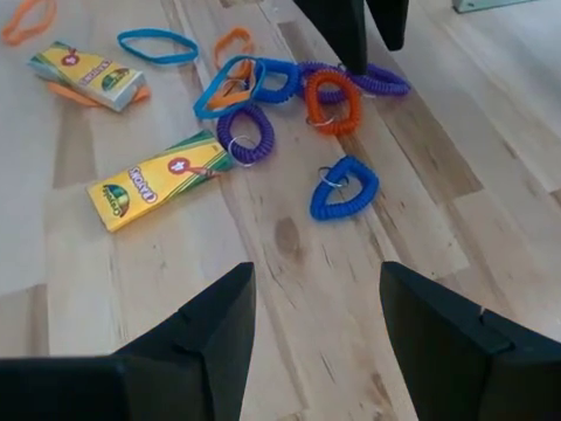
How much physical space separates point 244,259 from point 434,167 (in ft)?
0.526

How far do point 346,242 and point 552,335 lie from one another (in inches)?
5.42

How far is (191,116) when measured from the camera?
1.018 feet

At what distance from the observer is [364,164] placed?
28.0 cm

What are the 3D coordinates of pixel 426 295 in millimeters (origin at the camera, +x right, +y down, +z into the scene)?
(32, 18, 81)

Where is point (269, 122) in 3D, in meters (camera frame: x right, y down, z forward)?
(-0.008, -0.070, 0.300)

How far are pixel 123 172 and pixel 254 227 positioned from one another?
0.329ft

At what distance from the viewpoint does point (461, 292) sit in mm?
239

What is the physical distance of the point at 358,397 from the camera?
210mm

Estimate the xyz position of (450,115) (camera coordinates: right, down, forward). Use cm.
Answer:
(14.4, -8.0, 31.4)

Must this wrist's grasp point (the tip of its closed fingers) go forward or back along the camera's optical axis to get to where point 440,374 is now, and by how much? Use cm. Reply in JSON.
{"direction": "back", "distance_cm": 3.7}

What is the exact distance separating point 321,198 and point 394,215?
0.175 feet

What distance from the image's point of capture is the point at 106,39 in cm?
35.5

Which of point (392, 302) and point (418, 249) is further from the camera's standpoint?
point (418, 249)

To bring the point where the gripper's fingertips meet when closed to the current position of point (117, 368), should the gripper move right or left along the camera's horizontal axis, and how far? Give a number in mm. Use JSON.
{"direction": "left", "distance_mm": 29}

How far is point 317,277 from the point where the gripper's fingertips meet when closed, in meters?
0.138

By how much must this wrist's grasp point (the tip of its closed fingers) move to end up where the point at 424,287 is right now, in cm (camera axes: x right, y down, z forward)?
(2.0, -0.1, -2.3)

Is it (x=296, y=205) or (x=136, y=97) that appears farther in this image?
(x=136, y=97)

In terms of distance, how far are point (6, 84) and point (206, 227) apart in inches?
8.97

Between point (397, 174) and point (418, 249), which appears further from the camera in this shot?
point (397, 174)

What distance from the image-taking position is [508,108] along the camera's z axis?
31.9 cm

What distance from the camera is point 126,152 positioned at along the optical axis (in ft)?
0.957

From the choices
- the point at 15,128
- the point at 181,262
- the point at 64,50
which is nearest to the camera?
the point at 181,262

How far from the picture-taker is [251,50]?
350 mm

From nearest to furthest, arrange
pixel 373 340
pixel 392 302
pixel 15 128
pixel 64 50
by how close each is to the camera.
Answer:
1. pixel 392 302
2. pixel 373 340
3. pixel 15 128
4. pixel 64 50

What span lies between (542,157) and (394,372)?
0.212 m

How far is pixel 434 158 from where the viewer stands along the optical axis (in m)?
0.292
